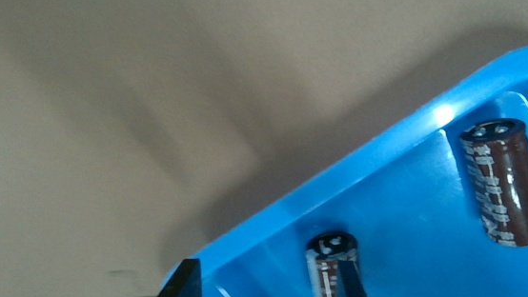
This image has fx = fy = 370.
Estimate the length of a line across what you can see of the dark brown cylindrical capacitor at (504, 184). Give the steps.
Real span ≈ 6.5 cm
Edges: (490, 121), (519, 245)
Span in the image = √((519 − 490)² + (245 − 121)²) = 127 px
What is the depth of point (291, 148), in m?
0.213
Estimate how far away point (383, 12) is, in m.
0.186
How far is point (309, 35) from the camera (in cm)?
19.3
